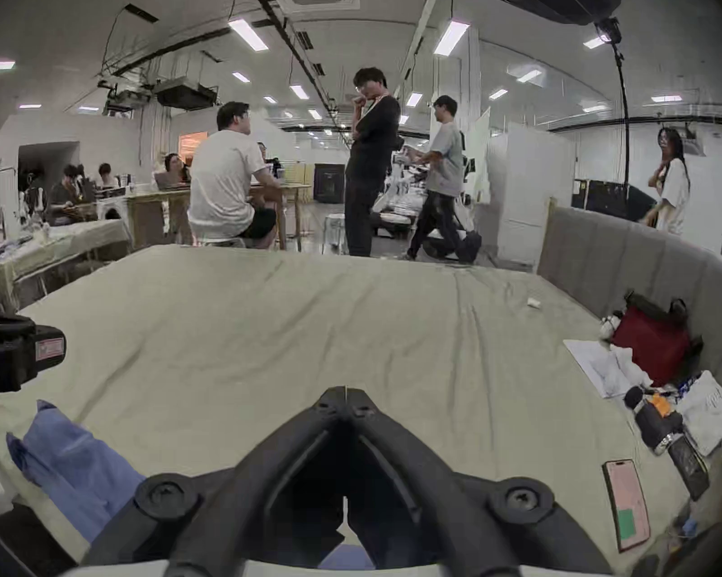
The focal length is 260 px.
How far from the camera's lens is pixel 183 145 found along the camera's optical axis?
214.85 inches

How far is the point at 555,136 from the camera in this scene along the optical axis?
7.161 ft

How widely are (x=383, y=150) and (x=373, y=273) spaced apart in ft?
3.81

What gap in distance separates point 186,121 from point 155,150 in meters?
1.25

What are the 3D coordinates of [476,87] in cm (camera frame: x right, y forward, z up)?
(270.6, 428.8, 453.5)

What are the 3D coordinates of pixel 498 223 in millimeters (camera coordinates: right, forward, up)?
(1720, 2850, 787)

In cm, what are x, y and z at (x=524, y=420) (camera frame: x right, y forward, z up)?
(26.8, 33.1, -21.6)

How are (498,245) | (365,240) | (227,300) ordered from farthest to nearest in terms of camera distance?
(498,245) → (365,240) → (227,300)

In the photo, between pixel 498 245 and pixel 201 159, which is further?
pixel 498 245

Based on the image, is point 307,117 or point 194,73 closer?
point 194,73

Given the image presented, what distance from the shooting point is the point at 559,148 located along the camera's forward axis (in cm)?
223.1

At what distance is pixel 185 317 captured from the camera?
0.52 meters

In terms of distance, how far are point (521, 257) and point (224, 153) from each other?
3.29 m

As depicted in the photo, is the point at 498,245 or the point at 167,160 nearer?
the point at 167,160

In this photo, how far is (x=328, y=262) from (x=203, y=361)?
656mm

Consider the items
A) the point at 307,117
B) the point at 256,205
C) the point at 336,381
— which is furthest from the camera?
the point at 307,117

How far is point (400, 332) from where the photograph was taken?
0.57 meters

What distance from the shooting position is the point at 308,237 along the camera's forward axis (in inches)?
142.30

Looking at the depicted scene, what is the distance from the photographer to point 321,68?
5786 millimetres

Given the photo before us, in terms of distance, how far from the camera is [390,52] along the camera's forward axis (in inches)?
191.21

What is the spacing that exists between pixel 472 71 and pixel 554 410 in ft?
22.20

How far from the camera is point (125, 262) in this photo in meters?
0.82

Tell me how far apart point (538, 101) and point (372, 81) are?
7.93 m
